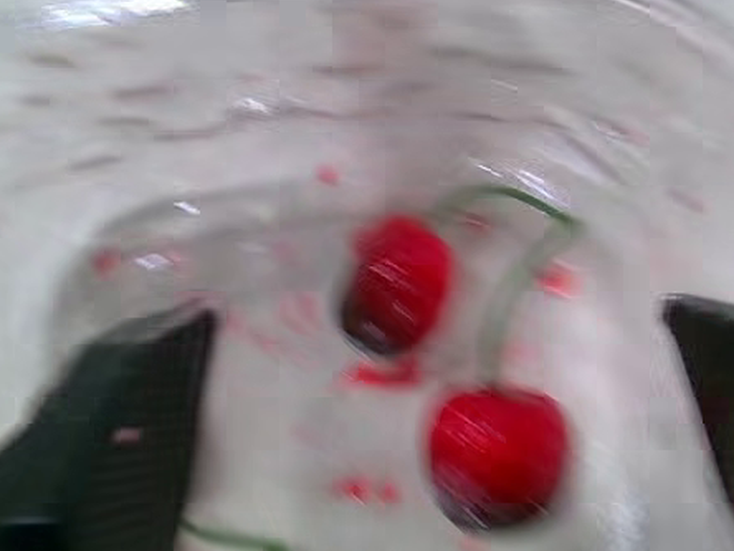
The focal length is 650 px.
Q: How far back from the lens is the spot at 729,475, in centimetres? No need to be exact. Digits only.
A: 8
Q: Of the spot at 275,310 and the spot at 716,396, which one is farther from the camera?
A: spot at 275,310
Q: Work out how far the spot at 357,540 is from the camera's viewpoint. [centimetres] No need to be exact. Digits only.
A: 14
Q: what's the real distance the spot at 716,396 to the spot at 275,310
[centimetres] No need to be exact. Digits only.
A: 9
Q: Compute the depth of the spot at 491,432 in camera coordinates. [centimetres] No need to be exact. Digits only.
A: 14
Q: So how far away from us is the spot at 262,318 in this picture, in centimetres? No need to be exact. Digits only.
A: 14
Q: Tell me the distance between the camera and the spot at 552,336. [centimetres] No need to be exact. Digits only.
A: 14
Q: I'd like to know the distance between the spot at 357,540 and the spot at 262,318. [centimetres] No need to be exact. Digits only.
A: 5
